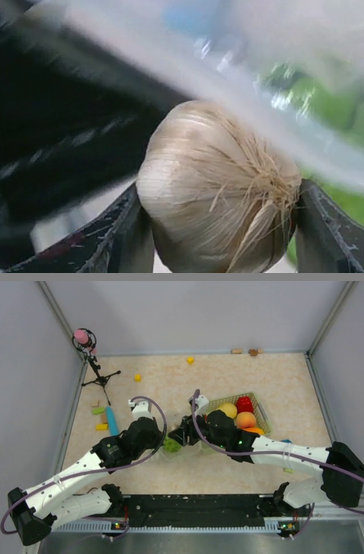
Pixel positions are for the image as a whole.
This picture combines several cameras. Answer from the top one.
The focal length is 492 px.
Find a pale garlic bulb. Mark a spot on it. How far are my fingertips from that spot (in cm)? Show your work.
Where the fingertips would meet: at (229, 190), depth ≈ 14.9 cm
Pale garlic bulb: at (214, 193), depth ≈ 12.2 cm
Ahead = object depth − fingertip depth = 12.2 − 14.9 = -2.7 cm
Right of the fingertips ≈ -0.3 cm
Down from the fingertips ≈ -0.3 cm
Straight-line distance = √(ahead² + right² + down²) = √((-2.7)² + (-0.3)² + (-0.3)²) = 2.7 cm
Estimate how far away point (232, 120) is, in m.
0.13
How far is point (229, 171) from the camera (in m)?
0.12
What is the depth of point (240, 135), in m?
0.13
